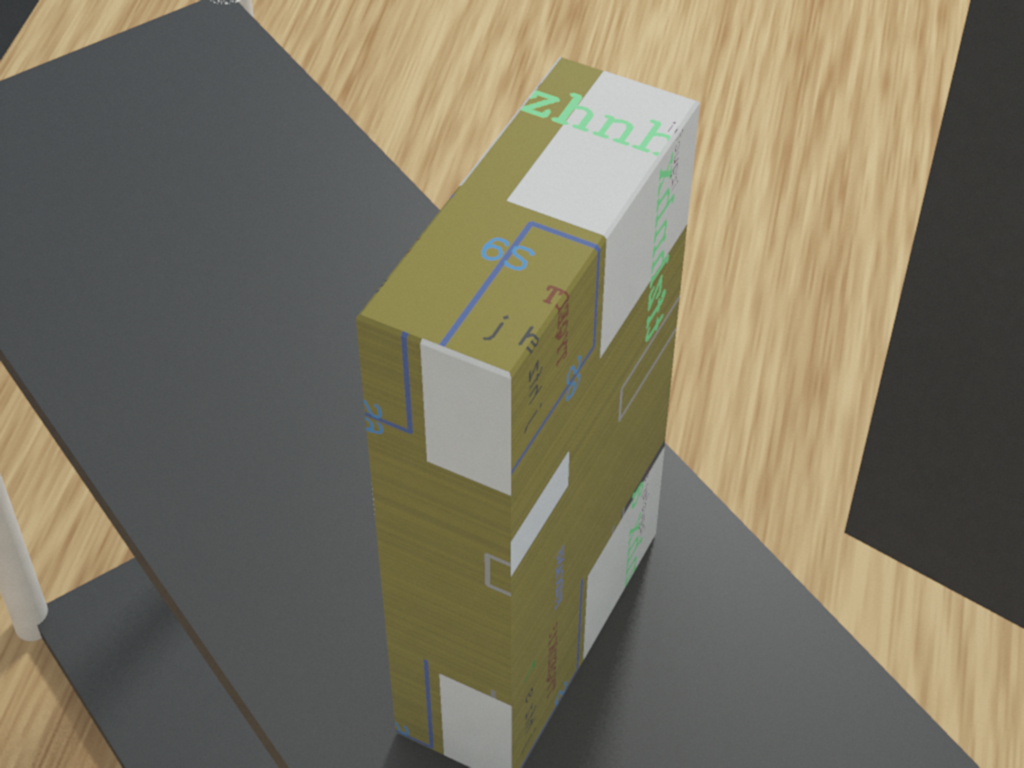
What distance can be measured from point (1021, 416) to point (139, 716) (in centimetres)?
42.8

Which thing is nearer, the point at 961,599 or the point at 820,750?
the point at 820,750

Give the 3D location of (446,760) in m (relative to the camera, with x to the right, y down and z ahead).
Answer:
(-0.018, 0.102, 0.487)

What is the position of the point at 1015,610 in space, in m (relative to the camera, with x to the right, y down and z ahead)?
(0.215, 0.097, 0.769)

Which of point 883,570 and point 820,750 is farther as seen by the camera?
point 883,570

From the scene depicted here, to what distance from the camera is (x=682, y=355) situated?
3.322ft

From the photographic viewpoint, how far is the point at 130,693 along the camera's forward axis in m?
0.86

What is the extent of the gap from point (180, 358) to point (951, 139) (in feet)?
0.90

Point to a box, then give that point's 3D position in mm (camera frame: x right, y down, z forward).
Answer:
(526, 407), at (3, 5, 371)

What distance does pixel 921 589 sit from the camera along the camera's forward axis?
90.9cm

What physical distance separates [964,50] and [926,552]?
260mm

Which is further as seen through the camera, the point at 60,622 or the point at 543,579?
the point at 60,622

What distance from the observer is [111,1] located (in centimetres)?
122.3

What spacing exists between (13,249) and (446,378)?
0.979 ft

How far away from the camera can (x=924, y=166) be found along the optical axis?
1.11 m

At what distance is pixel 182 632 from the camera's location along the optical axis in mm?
879

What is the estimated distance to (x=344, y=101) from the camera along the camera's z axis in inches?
45.48

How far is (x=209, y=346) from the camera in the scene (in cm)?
58.6
